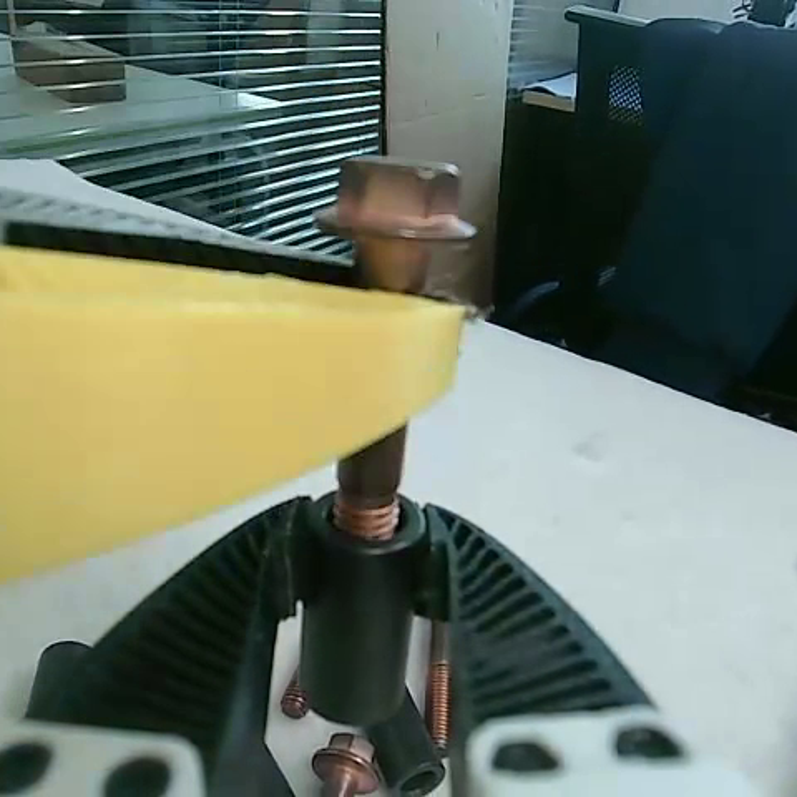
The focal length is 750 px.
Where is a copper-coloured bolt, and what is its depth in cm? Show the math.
Position in the image: (347, 771)
Edge pixels: (312, 765), (374, 765)
Size in pixels = 374 − 312 = 62 px
True size ≈ 1.8 cm
Depth = focal length × true size ÷ size in pixels = 750 × 1.8 ÷ 62 = 21.8 cm
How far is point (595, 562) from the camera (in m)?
0.315
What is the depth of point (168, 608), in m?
0.099
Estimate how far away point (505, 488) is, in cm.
34.9
